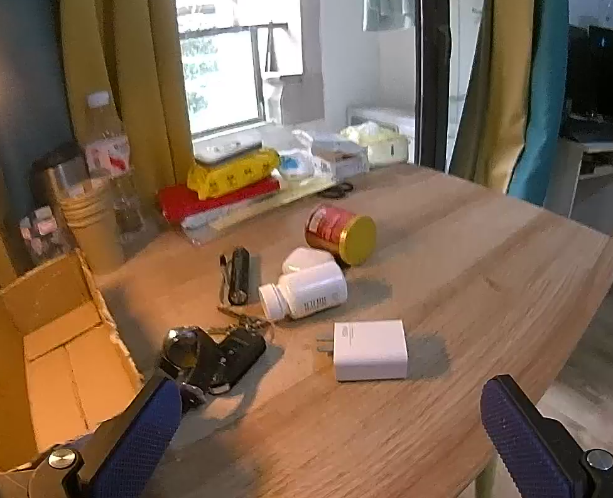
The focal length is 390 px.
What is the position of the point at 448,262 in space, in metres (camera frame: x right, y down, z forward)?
(0.160, 0.014, 0.418)

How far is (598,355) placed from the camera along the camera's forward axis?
109.9cm

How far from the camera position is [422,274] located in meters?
0.406

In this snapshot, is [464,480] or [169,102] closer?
[464,480]

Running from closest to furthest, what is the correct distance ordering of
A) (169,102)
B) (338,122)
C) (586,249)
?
(586,249)
(169,102)
(338,122)

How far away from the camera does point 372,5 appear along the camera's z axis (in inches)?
66.09

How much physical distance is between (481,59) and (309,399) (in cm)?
109.6

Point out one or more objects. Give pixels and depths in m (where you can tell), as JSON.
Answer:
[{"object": "black flashlight", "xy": [239, 274], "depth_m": 0.415}, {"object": "white pill bottle", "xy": [303, 296], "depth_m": 0.345}, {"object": "small white case", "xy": [302, 259]}, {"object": "white charger", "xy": [371, 350], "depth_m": 0.285}]

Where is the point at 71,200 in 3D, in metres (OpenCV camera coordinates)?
(-0.290, -0.063, 0.415)

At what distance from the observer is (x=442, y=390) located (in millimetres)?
274

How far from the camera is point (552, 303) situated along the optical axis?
0.337m

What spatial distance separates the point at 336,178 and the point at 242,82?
1.948 m

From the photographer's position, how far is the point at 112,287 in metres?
0.446

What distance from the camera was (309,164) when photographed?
2.164ft

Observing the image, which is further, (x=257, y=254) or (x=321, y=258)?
(x=257, y=254)

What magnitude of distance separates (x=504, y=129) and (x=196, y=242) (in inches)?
37.33

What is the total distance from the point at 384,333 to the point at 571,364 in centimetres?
122.9

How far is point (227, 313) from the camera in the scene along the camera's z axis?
38.1 centimetres
